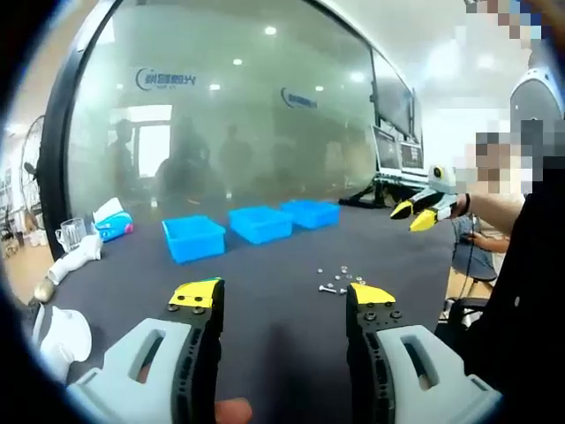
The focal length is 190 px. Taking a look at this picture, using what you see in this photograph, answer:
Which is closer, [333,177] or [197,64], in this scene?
[197,64]

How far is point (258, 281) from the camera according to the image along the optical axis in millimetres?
270

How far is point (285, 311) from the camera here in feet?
0.67

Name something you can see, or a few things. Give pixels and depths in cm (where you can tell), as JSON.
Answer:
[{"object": "dark table", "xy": [264, 291], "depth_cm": 24.4}, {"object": "glass mug", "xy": [71, 235]}, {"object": "tissue pack", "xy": [110, 221]}, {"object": "frosted glass wall", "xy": [229, 115]}]

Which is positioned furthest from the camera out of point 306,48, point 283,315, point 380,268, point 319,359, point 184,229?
point 306,48

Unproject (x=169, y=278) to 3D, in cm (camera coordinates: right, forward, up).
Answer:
(-19.8, 25.0, -12.3)

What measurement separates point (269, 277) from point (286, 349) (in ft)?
0.47

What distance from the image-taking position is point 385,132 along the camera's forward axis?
895mm

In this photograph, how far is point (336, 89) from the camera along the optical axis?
1.00m

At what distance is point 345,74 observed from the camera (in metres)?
1.03

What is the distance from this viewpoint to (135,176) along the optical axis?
0.46 meters

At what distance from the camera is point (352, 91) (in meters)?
1.10

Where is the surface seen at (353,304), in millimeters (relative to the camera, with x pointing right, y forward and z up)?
(33, 81, -50)

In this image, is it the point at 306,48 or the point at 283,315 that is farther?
the point at 306,48

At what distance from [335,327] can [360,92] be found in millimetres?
1495

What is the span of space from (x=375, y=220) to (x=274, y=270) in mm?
439

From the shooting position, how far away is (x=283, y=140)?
2.699ft

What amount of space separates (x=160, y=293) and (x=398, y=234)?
0.55 m
